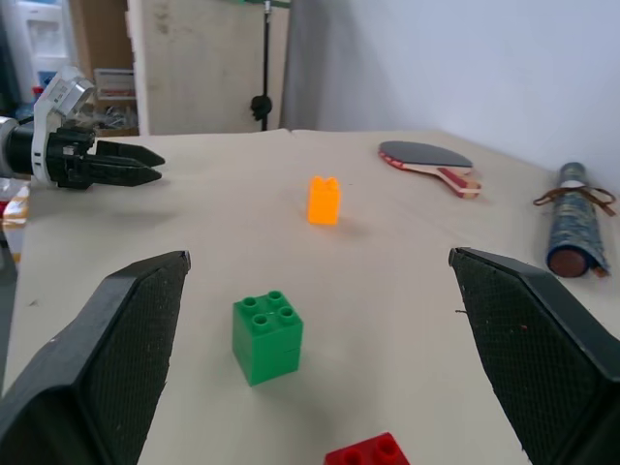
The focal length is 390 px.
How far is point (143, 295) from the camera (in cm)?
7.4
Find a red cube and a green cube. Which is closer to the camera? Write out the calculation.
Red cube: pixel (369, 451), depth ~ 15.2 cm
Green cube: pixel (268, 337), depth ~ 20.8 cm
Comparison: 15.2 < 20.8
Answer: red cube
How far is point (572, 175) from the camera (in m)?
0.598
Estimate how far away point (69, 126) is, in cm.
38.9
